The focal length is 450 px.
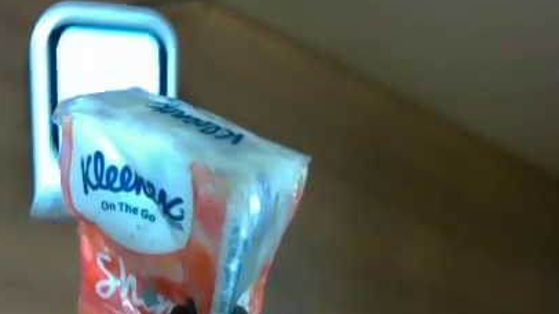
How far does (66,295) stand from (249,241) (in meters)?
0.262

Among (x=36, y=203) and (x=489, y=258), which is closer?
(x=36, y=203)

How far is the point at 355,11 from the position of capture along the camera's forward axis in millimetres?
411

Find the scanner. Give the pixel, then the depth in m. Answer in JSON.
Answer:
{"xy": [102, 47], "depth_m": 0.252}

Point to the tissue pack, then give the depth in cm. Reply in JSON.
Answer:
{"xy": [175, 240], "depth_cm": 9.2}

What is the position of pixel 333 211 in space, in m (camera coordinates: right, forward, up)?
(0.052, 0.456, -0.054)

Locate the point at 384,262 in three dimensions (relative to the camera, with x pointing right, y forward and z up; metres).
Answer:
(0.108, 0.487, -0.110)

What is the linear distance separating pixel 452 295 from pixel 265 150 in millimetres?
515

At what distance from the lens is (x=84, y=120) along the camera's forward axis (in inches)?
3.84

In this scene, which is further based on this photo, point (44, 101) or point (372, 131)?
point (372, 131)

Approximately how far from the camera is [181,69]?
14.85 inches

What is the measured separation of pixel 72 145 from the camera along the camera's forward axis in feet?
0.329

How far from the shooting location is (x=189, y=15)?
391 mm

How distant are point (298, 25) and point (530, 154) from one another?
414mm

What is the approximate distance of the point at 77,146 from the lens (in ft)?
0.326

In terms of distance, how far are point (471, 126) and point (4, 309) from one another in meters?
0.550

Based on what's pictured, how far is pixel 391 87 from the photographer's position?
52.9cm

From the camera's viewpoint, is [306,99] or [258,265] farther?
[306,99]

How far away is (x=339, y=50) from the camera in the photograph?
470mm
